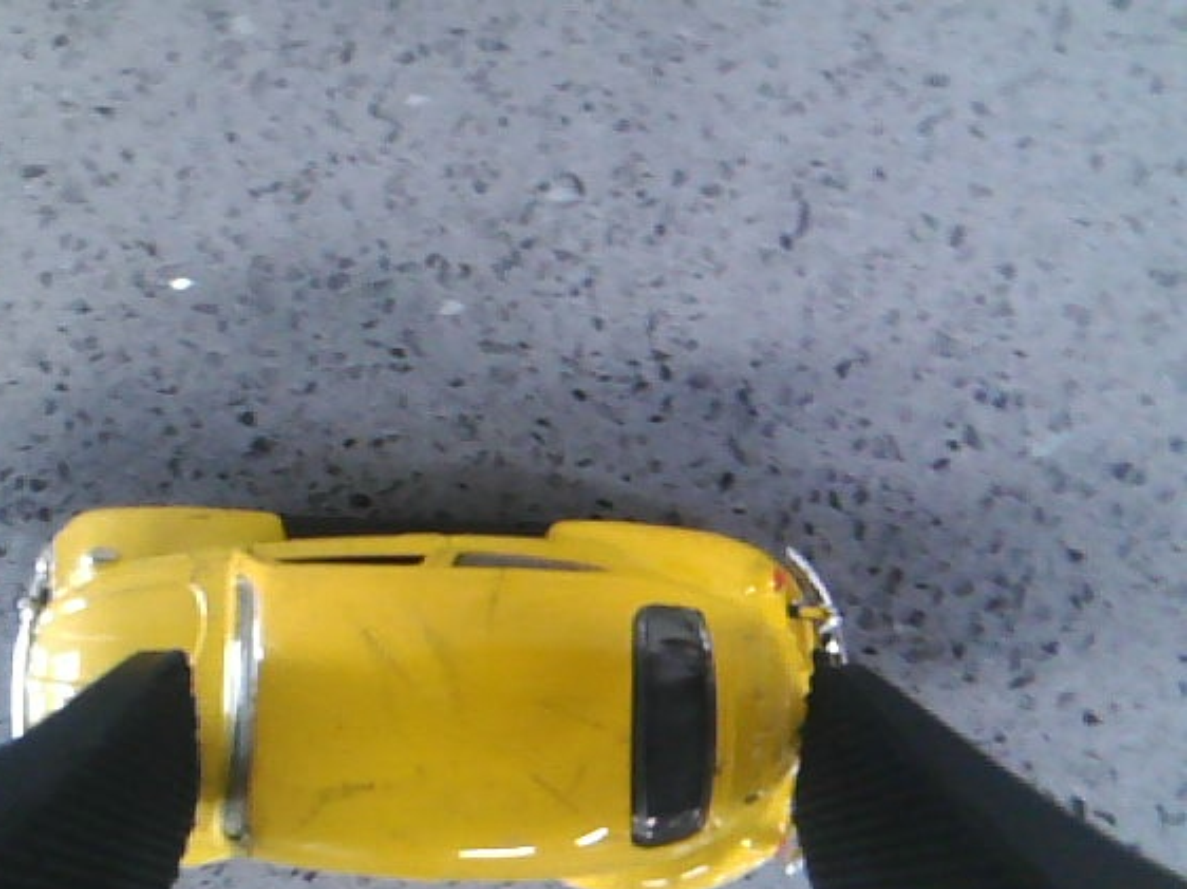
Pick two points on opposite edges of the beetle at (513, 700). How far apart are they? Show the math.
Actual size ≈ 9.0 cm
Opposite edges: (13, 661), (801, 723)
Size in pixels = √((801 - 13)² + (723 - 661)²) = 790 px
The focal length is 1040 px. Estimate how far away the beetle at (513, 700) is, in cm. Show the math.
Distance from the camera = focal length · actual size / size in pixels = 1040 · 9.0 / 790 = 11.8 cm
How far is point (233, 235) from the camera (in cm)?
16.3
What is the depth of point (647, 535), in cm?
12.9
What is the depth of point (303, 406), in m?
0.160
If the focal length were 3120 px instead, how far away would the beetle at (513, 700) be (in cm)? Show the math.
Distance from the camera = focal length · actual size / size in pixels = 3120 · 9.0 / 790 = 35.5 cm
